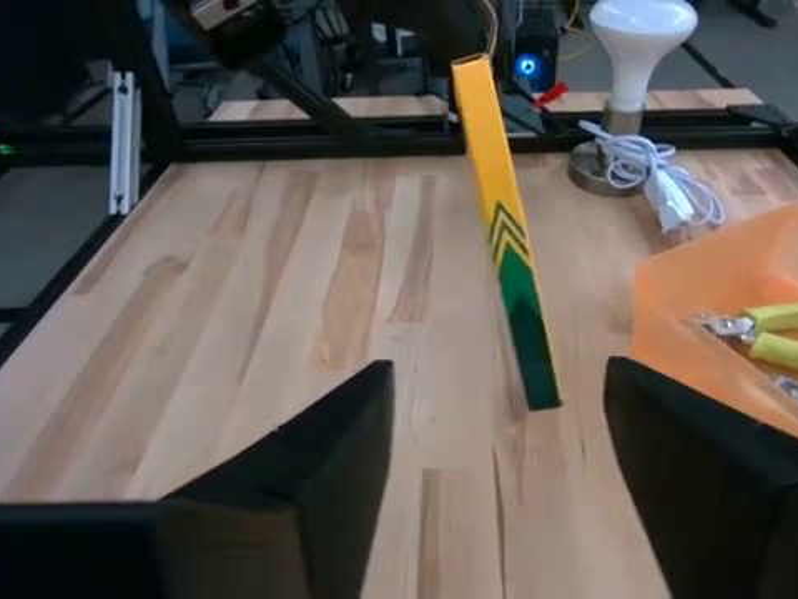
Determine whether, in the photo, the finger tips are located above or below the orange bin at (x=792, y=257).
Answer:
Below
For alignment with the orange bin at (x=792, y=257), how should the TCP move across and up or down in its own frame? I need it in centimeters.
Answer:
Right by 25.9 centimeters, then down by 7.0 centimeters
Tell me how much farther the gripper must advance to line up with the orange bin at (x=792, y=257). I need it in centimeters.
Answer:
~32.4 centimeters
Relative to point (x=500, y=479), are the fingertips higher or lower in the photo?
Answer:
Higher
